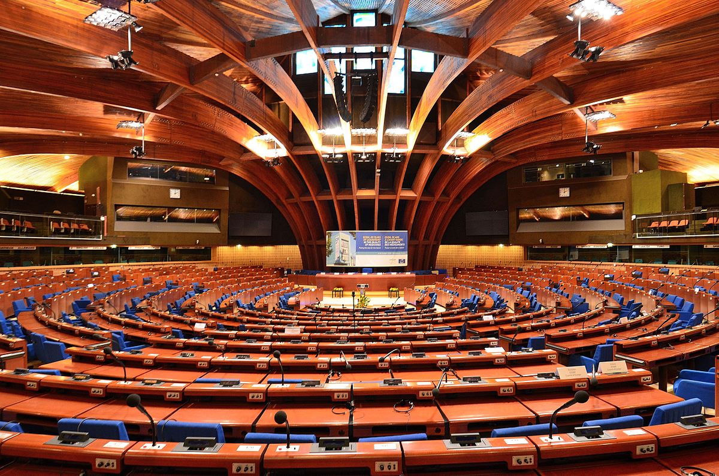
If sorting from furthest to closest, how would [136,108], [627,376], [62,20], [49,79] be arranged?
[136,108]
[49,79]
[62,20]
[627,376]

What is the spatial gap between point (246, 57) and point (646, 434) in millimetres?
11330

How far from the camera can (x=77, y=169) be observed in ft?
95.8

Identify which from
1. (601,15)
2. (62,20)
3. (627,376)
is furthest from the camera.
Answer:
(62,20)

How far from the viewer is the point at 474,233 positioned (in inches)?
1219

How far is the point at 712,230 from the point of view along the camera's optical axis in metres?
18.3

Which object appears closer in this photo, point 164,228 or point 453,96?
point 453,96

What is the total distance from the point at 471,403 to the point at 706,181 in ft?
105

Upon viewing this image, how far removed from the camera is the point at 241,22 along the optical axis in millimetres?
10625

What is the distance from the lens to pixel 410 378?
5.17 meters

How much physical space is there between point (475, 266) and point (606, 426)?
29.2 m

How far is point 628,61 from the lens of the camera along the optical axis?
469 inches

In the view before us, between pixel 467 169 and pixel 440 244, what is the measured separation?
8.90 meters

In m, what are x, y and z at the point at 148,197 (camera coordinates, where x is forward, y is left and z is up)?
(27.48, 15.07, 2.91)

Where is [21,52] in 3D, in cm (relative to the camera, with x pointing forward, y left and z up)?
(1089, 955, 523)

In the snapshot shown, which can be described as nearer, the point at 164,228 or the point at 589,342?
the point at 589,342

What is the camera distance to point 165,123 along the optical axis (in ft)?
60.1

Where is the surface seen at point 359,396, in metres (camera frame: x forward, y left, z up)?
(4.44, 0.00, -1.83)

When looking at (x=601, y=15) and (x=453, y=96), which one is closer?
(x=601, y=15)

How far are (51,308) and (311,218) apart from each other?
55.6ft

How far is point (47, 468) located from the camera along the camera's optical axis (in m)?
3.01

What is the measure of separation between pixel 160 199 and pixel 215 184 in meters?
4.03

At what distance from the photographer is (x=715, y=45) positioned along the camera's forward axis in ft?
33.1
